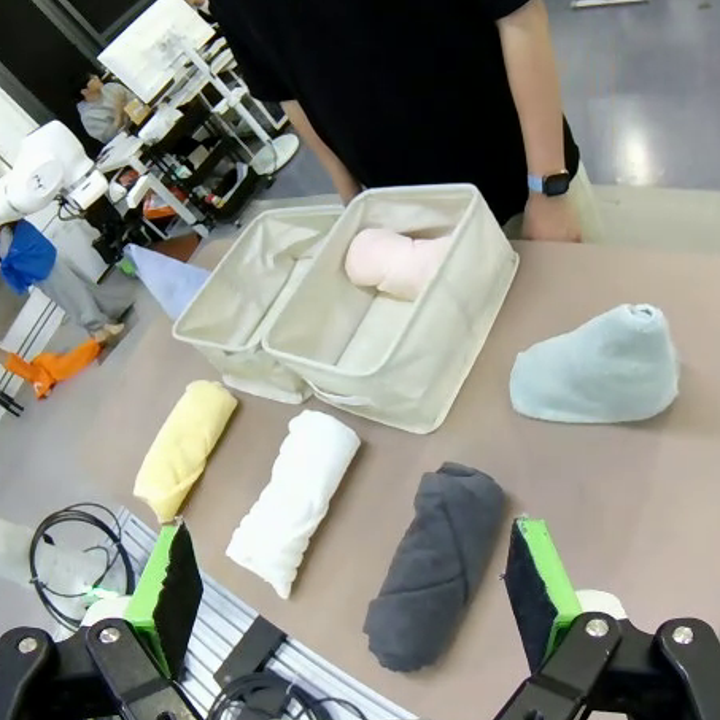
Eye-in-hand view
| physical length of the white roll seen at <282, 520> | 20.8 centimeters |
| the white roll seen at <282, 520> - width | 7.6 centimeters |
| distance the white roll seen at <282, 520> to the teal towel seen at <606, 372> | 39.1 centimeters |
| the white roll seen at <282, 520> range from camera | 64.7 centimeters |
